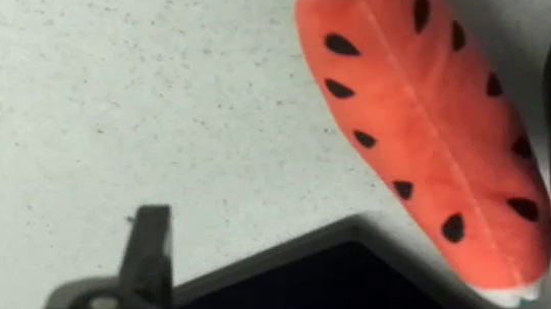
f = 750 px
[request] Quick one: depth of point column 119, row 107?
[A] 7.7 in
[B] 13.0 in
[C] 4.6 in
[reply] [B] 13.0 in
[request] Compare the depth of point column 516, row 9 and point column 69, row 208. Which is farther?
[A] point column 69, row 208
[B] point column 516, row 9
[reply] [A] point column 69, row 208
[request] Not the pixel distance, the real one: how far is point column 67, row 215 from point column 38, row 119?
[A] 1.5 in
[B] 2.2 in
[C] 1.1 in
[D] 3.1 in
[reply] [D] 3.1 in
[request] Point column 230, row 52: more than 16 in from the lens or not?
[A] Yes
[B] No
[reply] [B] No
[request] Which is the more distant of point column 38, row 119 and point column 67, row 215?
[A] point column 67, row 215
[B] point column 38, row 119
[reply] [A] point column 67, row 215
